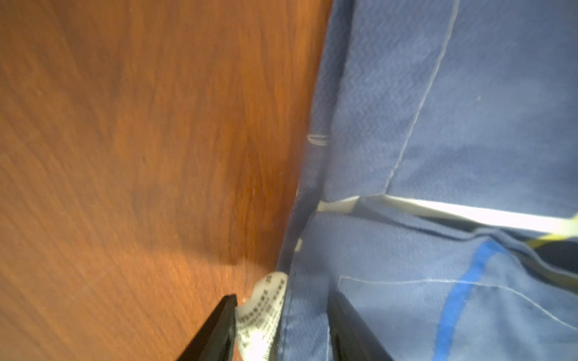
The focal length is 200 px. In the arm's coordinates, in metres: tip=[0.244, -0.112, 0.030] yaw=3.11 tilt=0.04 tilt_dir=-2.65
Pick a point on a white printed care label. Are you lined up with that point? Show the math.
White printed care label: at (257, 315)
Where the gripper would land: (286, 295)
Error right in the image ≈ -0.012 m
Error up in the image ≈ 0.003 m
Image right, in the arm's axes = (cos(yaw), sin(yaw)) = (cos(3.11), sin(3.11)) = (-1.000, 0.032)
Image up, in the arm's axes = (-sin(yaw), cos(yaw)) = (-0.032, -1.000)
Move = error right × image right + error up × image up = -0.012 × (-1.000, 0.032) + 0.003 × (-0.032, -1.000) = (0.012, -0.003) m
New position = tip + move = (0.244, -0.112) + (0.012, -0.003) = (0.256, -0.115) m
Length of the move = √(0.012² + (-0.003)²) = 0.012 m
Lined up (within 0.02 m)? 0.012 < 0.02, so yes
